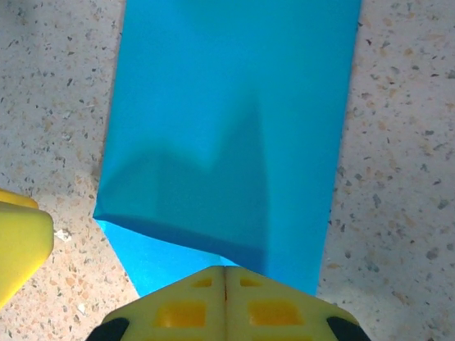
Input: In this wrist-cam shot, should you move up or down to point straight at the paper seen at (229, 111)?
Output: up
Input: Does the TCP fall short of the paper seen at (229, 111) after 3 centimeters along its heading? Return a boolean.
Output: true
